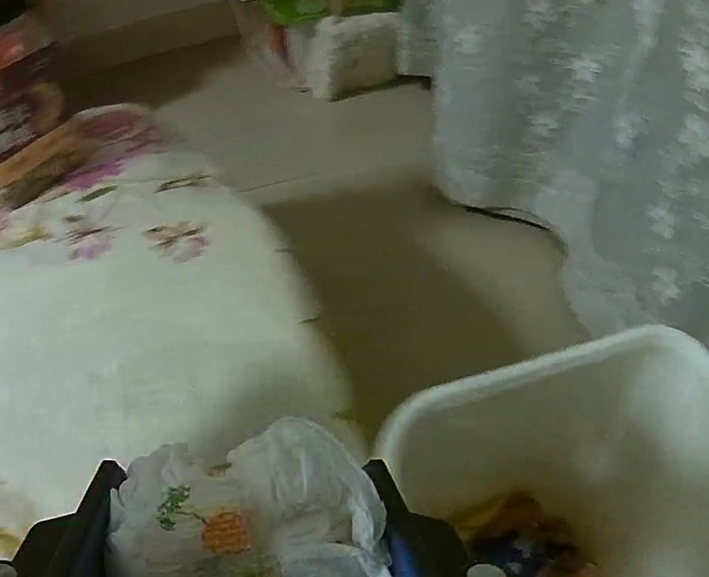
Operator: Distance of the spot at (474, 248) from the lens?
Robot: 70.3 centimetres.
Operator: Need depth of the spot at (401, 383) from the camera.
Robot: 57.4 centimetres.
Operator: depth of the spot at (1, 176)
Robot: 34.5 centimetres.
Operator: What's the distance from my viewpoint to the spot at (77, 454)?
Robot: 23.4 centimetres.
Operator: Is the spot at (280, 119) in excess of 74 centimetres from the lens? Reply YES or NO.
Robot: YES.
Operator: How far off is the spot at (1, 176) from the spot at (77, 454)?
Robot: 24.6 centimetres.
